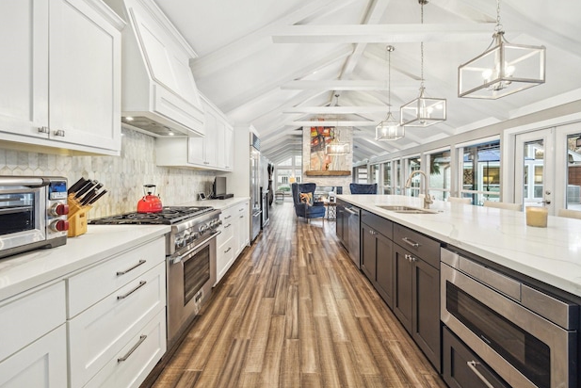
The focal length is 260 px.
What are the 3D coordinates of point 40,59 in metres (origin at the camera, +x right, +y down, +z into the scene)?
(-1.06, -0.57, 1.10)

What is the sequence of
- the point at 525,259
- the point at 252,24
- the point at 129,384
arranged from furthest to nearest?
the point at 252,24 → the point at 129,384 → the point at 525,259

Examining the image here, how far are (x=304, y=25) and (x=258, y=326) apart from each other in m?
3.16

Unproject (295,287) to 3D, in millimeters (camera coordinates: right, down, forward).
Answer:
(51, 1038, 2875)

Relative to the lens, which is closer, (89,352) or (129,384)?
(89,352)

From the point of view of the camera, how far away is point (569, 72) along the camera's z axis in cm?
310

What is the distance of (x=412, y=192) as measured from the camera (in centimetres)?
890

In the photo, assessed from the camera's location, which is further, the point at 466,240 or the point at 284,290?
the point at 284,290

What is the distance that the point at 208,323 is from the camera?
7.07 ft

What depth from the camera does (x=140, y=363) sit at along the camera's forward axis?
55.3 inches

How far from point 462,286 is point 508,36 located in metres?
3.73

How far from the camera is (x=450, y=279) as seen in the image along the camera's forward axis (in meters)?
1.34

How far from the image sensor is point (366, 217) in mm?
2938

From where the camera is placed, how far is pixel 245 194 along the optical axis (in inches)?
193

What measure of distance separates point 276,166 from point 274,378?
585 inches

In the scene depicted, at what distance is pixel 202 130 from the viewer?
2.58m

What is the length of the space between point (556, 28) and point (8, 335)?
4544 mm

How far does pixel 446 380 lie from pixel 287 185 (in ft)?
48.4

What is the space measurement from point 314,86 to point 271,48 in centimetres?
169

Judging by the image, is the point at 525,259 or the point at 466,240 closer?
the point at 525,259

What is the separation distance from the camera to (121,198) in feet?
7.21

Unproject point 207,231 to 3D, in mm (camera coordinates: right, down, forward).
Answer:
(-750, 335, 2341)

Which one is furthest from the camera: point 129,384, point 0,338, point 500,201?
point 500,201
